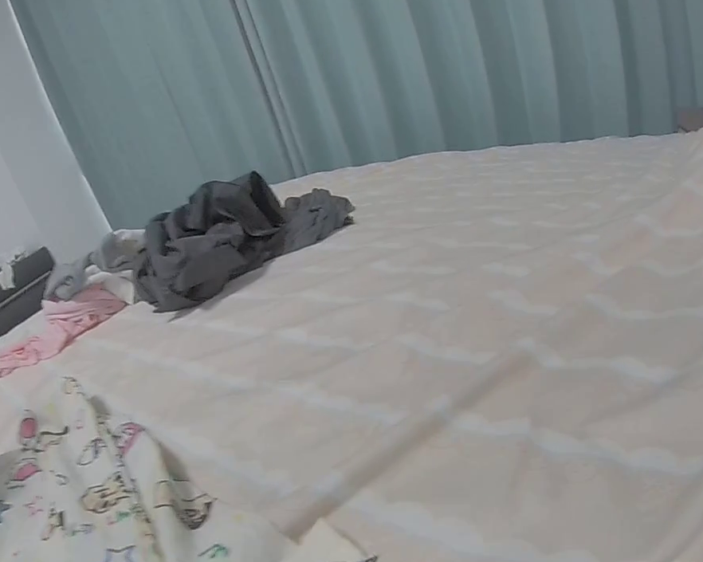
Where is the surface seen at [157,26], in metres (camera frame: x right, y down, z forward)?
(-0.849, -1.225, 1.725)

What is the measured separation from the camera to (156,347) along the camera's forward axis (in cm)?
49.3

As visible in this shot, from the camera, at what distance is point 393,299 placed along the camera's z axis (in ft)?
1.393

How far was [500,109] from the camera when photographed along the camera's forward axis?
1.358 m

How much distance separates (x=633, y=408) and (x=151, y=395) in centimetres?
41.1

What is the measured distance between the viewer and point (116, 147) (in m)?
2.201

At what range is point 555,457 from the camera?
19.7 cm

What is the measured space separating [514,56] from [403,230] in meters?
1.006

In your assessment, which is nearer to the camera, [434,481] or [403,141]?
[434,481]

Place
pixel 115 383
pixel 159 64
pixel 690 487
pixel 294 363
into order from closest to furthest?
1. pixel 690 487
2. pixel 294 363
3. pixel 115 383
4. pixel 159 64

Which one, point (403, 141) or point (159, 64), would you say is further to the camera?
point (159, 64)

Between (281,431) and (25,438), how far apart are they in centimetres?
28.7

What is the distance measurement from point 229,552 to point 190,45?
6.729ft

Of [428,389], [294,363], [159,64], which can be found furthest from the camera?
[159,64]

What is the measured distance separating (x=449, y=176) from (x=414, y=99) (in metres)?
0.706

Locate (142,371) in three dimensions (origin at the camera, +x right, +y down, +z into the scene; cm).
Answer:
(-24.6, 9.7, 44.1)

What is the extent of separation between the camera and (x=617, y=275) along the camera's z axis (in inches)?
13.31

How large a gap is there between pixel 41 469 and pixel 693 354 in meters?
0.517

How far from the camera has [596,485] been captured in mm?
174

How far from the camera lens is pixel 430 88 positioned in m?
1.432

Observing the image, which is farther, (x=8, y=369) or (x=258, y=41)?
(x=258, y=41)

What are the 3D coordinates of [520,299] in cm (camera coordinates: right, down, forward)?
(14.6, 1.2, 35.2)

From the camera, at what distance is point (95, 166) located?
2.343m
